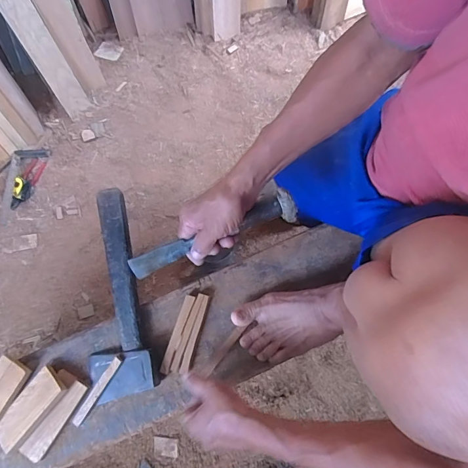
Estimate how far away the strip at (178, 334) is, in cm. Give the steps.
Edge pixels: (191, 295), (163, 374)
True span ~ 13.4 cm
Apparent span = sqrt((191 - 163)**2 + (374 - 295)**2) = 84 px
Focal length ~ 370 px
Distance = focal length * true span / apparent span = 370 * 13.4 / 84 = 59.0 cm
